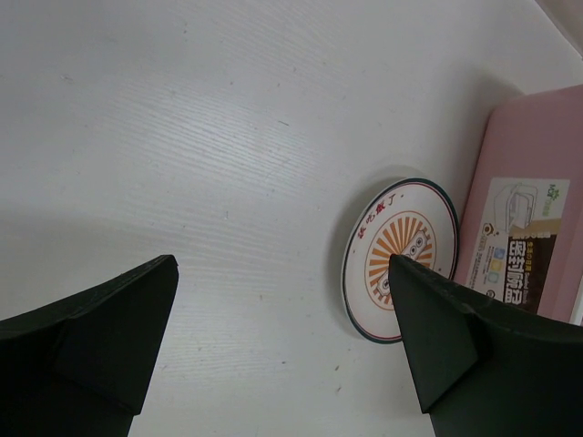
**Question:** How much extra depth does the point at 494,256 have over the point at 543,340? Round it.
**Answer:** 33 cm

**Question:** From where this photo was taken, how far away is the loose plate @ 387,238? Round it.
**Answer:** 37 cm

**Question:** Compared to the point at 36,268, how much farther from the lens is the point at 266,289? Round it.
**Answer:** 9 cm

